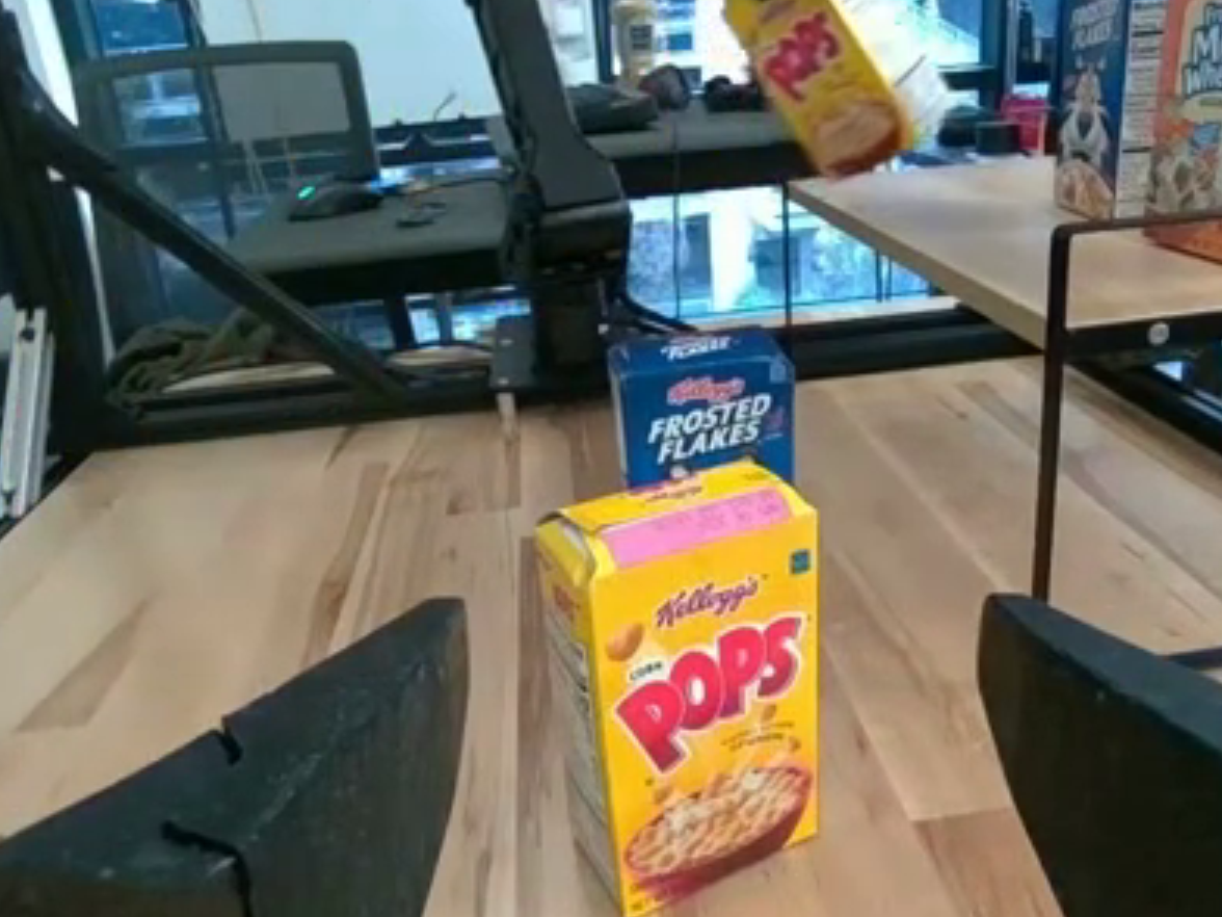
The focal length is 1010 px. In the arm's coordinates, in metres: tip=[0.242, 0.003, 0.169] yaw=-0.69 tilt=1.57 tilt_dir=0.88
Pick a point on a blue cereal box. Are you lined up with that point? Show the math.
Blue cereal box: pixel (699, 382)
Where the gripper would land if lowered straight down: below the picture
Gap right in the picture ≈ 0.010 m
Gap up in the picture ≈ 0.313 m
Picture right, in the arm's axes = (cos(yaw), sin(yaw)) = (cos(-0.69), sin(-0.69)) = (0.771, -0.637)
Picture up, in the arm's axes = (-sin(yaw), cos(yaw)) = (0.637, 0.771)
Move = gap right × picture right + gap up × picture up = 0.010 × (0.771, -0.637) + 0.313 × (0.637, 0.771) = (0.207, 0.235) m
Goal = tip + move = (0.242, 0.003) + (0.207, 0.235) = (0.449, 0.238) m
Length of the move = √(0.207² + 0.235²) = 0.313 m
Lined up (within 0.02 m)? 0.313 ≥ 0.02, so no
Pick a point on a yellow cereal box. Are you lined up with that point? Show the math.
Yellow cereal box: pixel (678, 559)
Where the gripper would land if lowered straight down: below the picture
Gap right in the picture ≈ -0.005 m
Gap up in the picture ≈ 0.149 m
Picture right, in the arm's axes = (cos(yaw), sin(yaw)) = (cos(-0.69), sin(-0.69)) = (0.771, -0.637)
Picture up, in the arm's axes = (-sin(yaw), cos(yaw)) = (0.637, 0.771)
Move = gap right × picture right + gap up × picture up = -0.005 × (0.771, -0.637) + 0.149 × (0.637, 0.771) = (0.091, 0.118) m
Goal = tip + move = (0.242, 0.003) + (0.091, 0.118) = (0.333, 0.121) m
Length of the move = √(0.091² + 0.118²) = 0.149 m
Lined up (within 0.02 m)? 0.149 ≥ 0.02, so no
